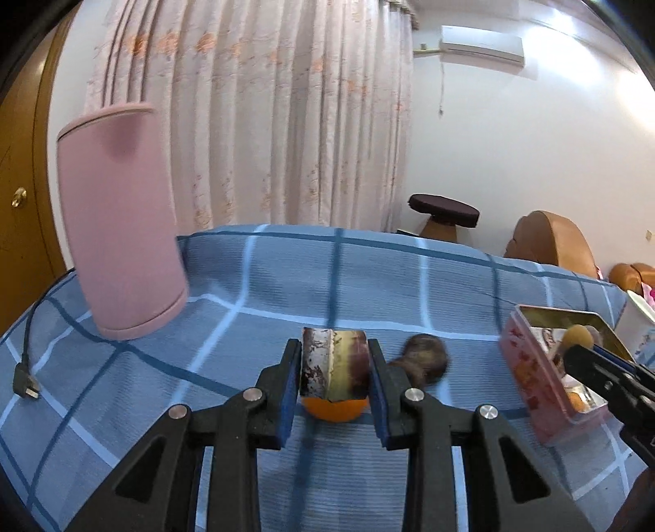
the tall pink cylinder at (119, 220) or the cut fruit chunk at (334, 368) in front: the cut fruit chunk
pixel (331, 176) depth estimate: 138 centimetres
camera distance pixel (536, 257) minus the checked blue cloth at (254, 295): 83 centimetres
depth at pixel (354, 205): 178 centimetres
the checked blue cloth at (254, 295) distance from the cut fruit chunk at (334, 368): 20 centimetres
